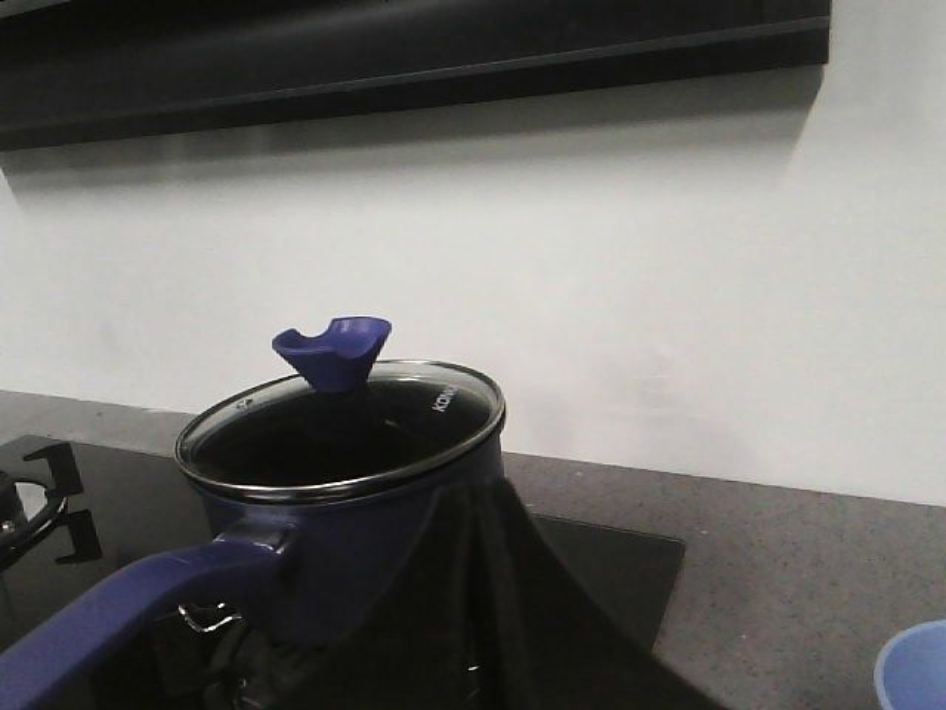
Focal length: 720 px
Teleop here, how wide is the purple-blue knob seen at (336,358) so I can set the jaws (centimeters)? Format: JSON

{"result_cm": 4.8}

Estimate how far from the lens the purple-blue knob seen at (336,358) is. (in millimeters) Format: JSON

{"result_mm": 353}

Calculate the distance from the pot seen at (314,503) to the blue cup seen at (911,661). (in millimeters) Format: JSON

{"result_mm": 232}

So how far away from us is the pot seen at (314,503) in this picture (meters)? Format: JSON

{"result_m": 0.305}

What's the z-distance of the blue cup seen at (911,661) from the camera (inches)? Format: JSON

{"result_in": 10.2}

